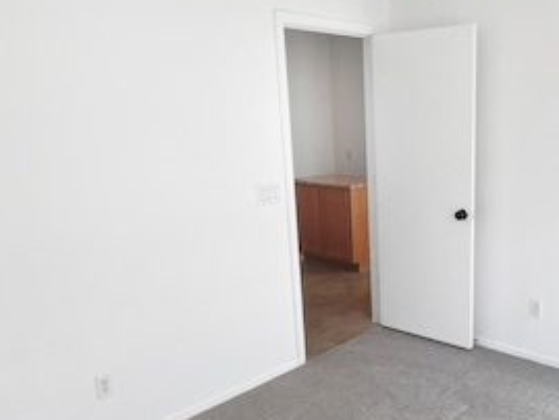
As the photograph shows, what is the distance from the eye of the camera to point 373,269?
3.77 m

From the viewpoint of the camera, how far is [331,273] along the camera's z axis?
16.6ft

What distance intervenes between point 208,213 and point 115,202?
45 centimetres

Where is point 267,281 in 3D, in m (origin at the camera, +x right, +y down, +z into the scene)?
(-0.03, 0.42, 3.11)

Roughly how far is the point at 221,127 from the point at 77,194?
0.74m

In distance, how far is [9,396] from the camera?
7.91 feet

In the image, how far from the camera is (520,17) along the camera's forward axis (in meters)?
2.72

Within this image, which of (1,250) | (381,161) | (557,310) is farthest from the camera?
(381,161)

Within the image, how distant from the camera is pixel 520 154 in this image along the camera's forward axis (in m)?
2.83

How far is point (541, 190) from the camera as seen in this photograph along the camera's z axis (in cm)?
275

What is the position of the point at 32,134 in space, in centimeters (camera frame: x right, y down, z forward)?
(-90, -28, 239)

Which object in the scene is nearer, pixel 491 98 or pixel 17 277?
pixel 17 277

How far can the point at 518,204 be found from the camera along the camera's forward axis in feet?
9.45

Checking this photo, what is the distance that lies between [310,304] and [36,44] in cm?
264

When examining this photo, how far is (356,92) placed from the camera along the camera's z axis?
5543 millimetres

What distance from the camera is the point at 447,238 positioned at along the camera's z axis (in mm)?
3187

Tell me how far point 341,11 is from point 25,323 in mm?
2307

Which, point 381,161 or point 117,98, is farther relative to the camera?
point 381,161

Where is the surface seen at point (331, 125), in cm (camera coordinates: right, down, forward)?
(62, -89, 579)

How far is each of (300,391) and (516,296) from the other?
1392 mm

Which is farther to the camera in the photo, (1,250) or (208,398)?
(208,398)

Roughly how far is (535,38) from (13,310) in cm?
273

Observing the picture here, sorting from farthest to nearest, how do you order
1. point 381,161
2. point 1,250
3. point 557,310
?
point 381,161, point 557,310, point 1,250
